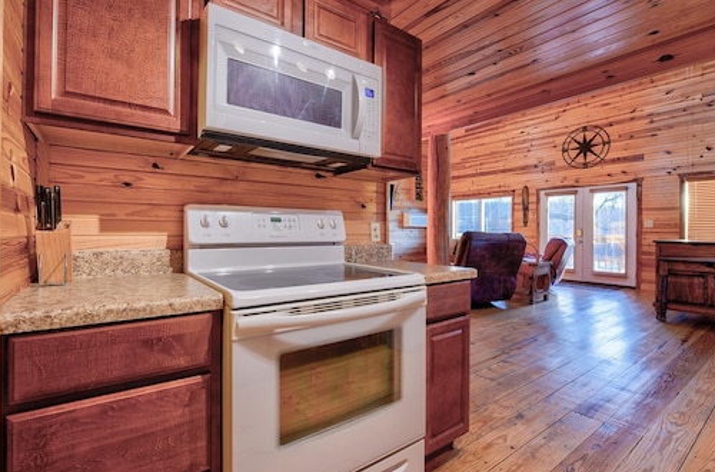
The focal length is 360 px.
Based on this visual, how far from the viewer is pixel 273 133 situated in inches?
53.9

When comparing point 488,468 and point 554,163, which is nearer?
point 488,468

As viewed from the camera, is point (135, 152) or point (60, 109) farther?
point (135, 152)

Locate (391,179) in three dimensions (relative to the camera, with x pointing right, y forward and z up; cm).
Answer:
(20, 222, 35)

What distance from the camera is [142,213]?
4.92 feet

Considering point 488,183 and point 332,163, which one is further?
point 488,183

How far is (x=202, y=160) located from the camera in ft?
5.34

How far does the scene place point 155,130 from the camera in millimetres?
1282

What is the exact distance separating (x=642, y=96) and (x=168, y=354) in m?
7.67

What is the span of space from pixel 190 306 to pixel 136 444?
36cm

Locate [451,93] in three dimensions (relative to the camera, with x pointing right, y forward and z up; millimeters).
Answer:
(958, 3727, 1465)

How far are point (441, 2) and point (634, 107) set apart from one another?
18.6 ft

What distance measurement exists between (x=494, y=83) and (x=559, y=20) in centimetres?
104

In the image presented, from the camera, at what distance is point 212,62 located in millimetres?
1249

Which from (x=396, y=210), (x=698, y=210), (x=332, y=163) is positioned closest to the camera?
(x=332, y=163)

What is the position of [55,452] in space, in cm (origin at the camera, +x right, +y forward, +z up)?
(-69, 82, -49)

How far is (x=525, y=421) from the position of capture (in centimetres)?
201

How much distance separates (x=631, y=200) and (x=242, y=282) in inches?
277

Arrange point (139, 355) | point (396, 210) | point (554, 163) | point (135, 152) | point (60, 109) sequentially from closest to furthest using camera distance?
point (139, 355)
point (60, 109)
point (135, 152)
point (396, 210)
point (554, 163)

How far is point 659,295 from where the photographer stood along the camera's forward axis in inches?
163

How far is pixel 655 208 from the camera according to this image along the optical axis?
5896 mm

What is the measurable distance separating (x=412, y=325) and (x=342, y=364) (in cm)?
31

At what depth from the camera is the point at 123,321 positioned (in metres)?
0.90
